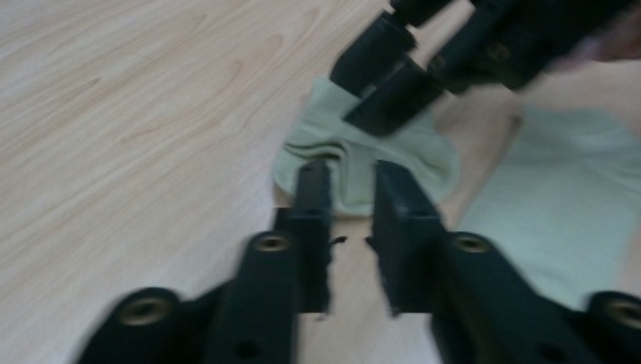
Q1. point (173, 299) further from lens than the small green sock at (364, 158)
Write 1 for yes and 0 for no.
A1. 0

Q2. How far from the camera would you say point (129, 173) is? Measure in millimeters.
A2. It's 192 mm away.

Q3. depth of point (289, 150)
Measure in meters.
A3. The camera is 0.201 m from point (289, 150).

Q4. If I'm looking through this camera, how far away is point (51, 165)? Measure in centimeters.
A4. The camera is 19.2 cm from point (51, 165).

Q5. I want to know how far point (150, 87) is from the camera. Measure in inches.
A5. That's 9.1 in.

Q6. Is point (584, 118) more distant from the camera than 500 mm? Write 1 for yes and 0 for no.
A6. 0

